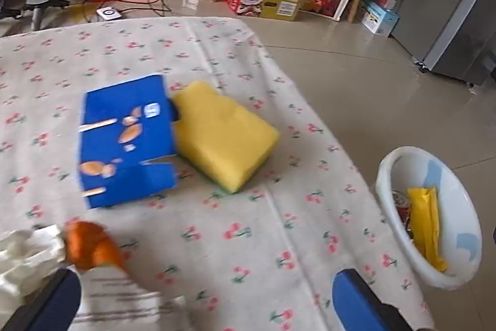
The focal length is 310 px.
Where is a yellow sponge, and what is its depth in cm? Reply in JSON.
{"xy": [216, 134], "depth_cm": 22.3}
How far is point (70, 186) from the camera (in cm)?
21.4
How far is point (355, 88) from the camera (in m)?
0.951
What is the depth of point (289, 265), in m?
0.210
